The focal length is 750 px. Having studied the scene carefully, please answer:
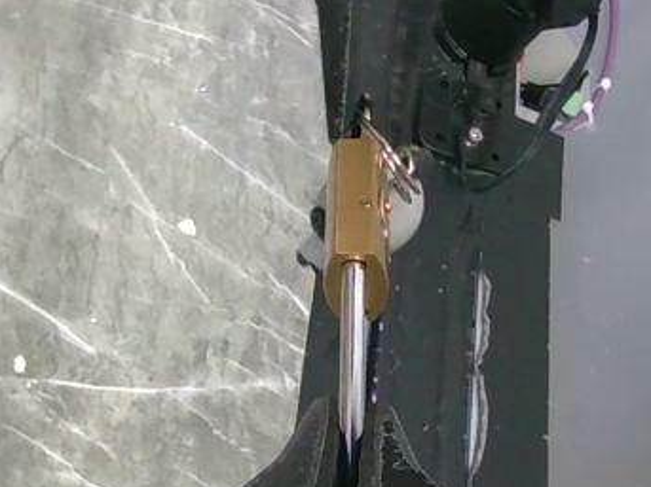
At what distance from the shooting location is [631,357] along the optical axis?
0.471 metres

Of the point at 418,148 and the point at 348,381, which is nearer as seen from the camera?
the point at 348,381

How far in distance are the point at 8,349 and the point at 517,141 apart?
0.327 metres

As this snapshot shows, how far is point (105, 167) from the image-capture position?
1.293 ft

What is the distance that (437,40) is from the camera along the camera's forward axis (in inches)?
19.32

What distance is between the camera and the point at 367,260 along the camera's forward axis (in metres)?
0.137

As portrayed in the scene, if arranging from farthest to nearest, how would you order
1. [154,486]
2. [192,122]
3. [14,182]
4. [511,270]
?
[511,270] > [192,122] > [14,182] > [154,486]

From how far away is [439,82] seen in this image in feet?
1.569

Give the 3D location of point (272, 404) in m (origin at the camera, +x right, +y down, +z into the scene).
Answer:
(-0.027, 0.083, 0.379)

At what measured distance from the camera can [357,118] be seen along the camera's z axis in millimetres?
156

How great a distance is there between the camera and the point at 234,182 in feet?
1.368

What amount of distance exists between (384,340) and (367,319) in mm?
272

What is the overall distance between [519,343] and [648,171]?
0.628ft

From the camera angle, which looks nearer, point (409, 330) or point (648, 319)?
point (409, 330)

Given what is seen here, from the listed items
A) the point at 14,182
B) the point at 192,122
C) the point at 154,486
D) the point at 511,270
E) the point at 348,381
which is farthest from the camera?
the point at 511,270

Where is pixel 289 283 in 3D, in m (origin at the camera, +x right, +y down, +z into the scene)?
(-0.019, 0.022, 0.407)

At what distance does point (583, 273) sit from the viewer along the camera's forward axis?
48.0 centimetres

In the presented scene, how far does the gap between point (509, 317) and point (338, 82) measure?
1.055ft

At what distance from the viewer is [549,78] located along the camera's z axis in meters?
0.526

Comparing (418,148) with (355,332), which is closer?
(355,332)

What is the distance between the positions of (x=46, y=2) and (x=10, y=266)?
14.6cm

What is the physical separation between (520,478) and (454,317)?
10.1 cm

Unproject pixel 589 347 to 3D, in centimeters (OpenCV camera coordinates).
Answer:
(16.9, 6.6, 46.1)
